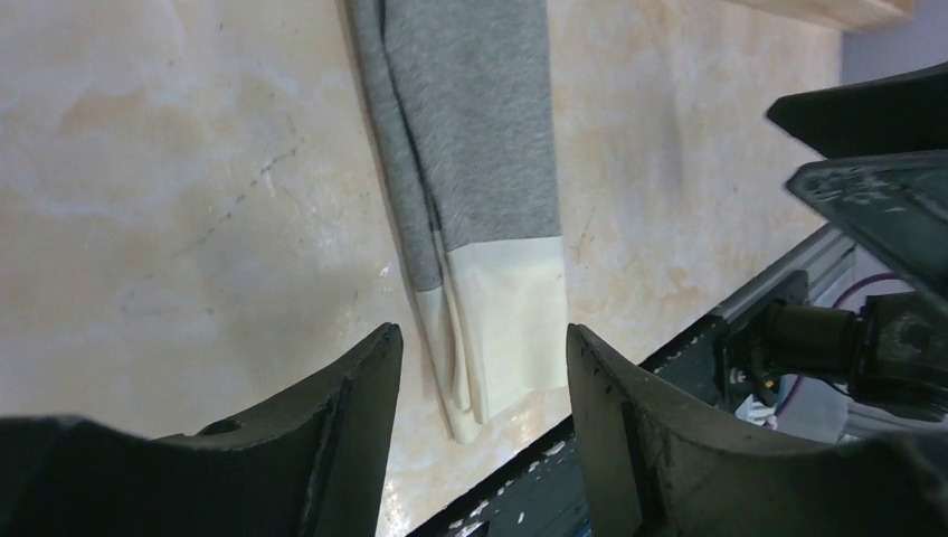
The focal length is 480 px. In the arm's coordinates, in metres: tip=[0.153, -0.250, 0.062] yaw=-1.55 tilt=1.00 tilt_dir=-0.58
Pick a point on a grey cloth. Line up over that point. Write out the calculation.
Grey cloth: at (455, 53)
Where the gripper would land: (392, 308)
Gap right in the image ≈ 0.023 m
Gap up in the image ≈ 0.099 m
Image right, in the arm's axes = (cos(yaw), sin(yaw)) = (cos(-1.55), sin(-1.55)) = (0.021, -1.000)
Image up, in the arm's axes = (-sin(yaw), cos(yaw)) = (1.000, 0.021)
Move = gap right × image right + gap up × image up = 0.023 × (0.021, -1.000) + 0.099 × (1.000, 0.021) = (0.099, -0.021) m
New position = tip + move = (0.153, -0.250) + (0.099, -0.021) = (0.252, -0.271) m
Length of the move = √(0.099² + (-0.021)²) = 0.101 m
Lined up before moving (within 0.02 m)? 0.101 ≥ 0.02, so no
